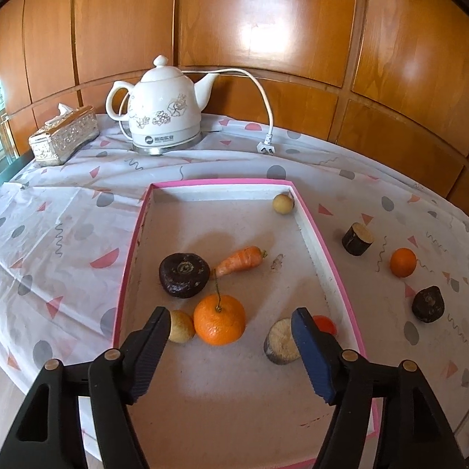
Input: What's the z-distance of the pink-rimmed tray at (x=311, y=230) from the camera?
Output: 23.4 cm.
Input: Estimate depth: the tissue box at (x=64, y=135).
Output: 36.2 cm.
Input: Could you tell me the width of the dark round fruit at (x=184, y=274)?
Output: 4.5 cm.
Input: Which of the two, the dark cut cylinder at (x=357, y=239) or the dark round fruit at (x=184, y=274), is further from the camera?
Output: The dark cut cylinder.
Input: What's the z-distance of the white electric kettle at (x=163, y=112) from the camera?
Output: 32.5 cm.
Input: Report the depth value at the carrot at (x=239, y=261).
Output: 20.8 cm.
